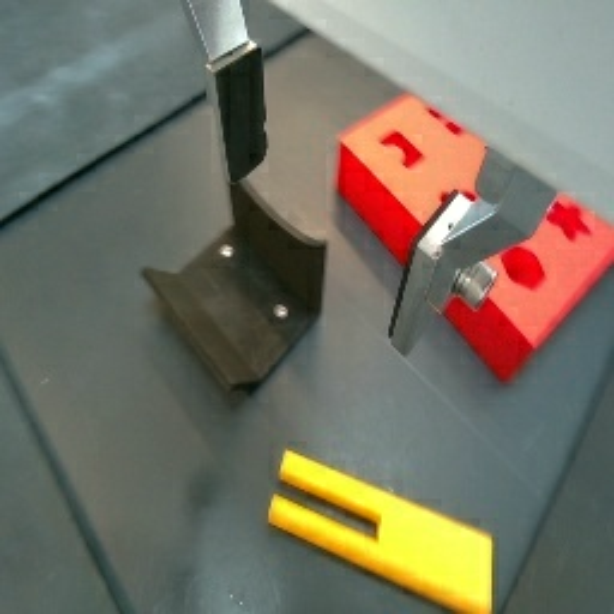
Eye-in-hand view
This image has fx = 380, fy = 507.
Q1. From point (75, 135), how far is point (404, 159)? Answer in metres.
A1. Close to 0.36 m.

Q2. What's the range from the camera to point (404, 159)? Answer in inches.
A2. The depth is 15 in.

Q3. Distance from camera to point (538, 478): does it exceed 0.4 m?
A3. no

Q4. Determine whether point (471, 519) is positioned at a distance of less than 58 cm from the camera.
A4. yes

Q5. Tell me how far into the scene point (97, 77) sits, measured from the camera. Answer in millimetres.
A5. Point (97, 77) sits about 427 mm away.

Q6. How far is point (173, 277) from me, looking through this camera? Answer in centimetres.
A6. Depth: 35 cm.

